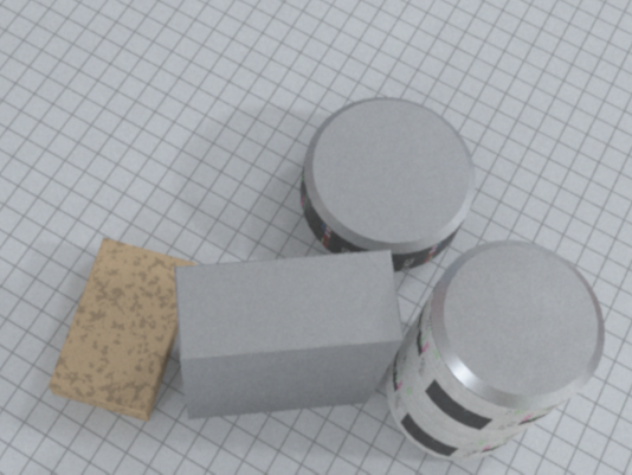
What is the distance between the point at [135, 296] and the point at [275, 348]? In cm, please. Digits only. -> 12
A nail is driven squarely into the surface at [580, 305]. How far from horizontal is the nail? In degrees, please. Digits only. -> 90
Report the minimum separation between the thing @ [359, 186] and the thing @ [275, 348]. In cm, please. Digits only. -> 3
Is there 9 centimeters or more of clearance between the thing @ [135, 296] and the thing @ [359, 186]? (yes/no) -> no
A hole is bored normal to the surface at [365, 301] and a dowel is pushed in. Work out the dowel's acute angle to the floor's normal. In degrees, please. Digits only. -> 0
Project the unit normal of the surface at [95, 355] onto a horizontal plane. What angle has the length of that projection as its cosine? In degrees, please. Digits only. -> 90
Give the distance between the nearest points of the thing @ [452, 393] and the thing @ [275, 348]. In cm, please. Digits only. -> 1
